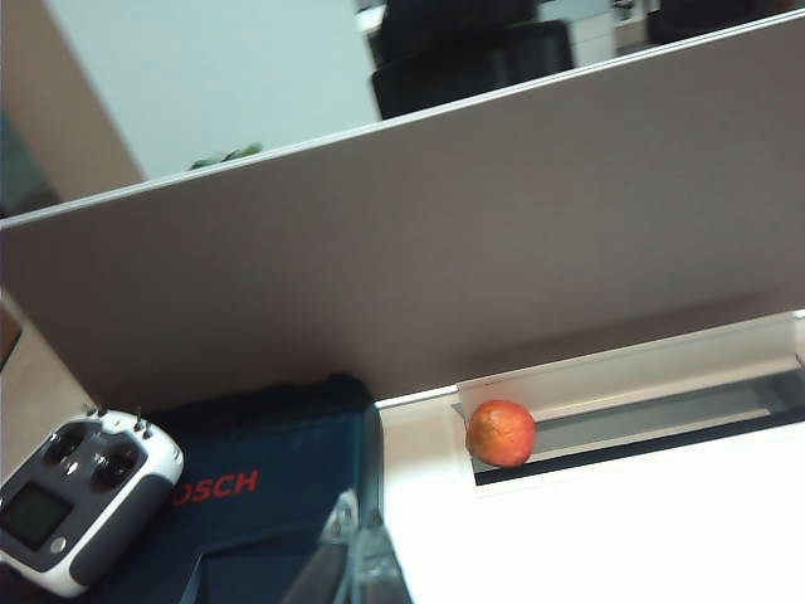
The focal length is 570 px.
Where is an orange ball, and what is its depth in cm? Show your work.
Position in the image: (501, 430)
Edge pixels: (467, 433), (535, 433)
Span in the image = 535 - 467 = 68 px
Real span ~ 7.1 cm
Depth = focal length * real span / span in the image = 570 * 7.1 / 68 = 59.5 cm
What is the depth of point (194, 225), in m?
0.546
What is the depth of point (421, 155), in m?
0.518
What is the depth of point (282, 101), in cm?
210.7
